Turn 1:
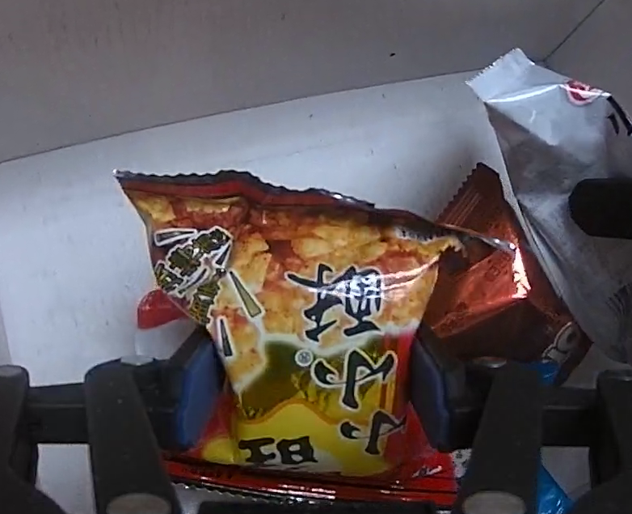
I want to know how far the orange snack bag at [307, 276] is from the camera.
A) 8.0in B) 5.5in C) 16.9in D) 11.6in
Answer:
B
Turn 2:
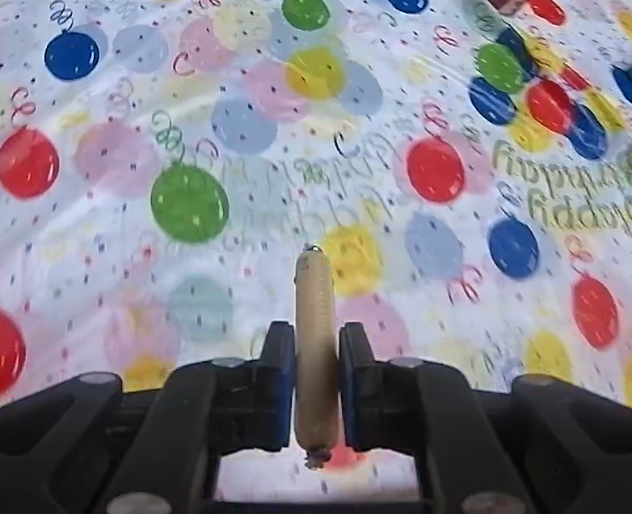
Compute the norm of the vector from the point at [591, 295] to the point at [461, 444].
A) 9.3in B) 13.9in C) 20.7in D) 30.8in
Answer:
B
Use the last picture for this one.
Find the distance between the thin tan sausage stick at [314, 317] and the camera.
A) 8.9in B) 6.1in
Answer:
B
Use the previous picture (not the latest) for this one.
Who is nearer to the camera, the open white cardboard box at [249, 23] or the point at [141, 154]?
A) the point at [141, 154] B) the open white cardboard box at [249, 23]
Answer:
B
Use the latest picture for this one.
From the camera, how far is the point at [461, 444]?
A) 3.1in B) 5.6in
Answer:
A
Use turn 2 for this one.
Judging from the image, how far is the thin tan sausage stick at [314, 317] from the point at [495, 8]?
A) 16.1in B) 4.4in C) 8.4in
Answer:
A
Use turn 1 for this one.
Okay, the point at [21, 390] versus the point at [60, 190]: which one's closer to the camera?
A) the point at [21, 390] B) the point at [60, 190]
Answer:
A
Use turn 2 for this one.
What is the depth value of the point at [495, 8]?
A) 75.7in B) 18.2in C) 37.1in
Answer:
B
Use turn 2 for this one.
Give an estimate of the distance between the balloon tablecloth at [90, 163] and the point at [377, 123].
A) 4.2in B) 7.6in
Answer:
B
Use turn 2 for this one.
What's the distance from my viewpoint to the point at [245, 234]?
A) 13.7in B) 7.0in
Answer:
A
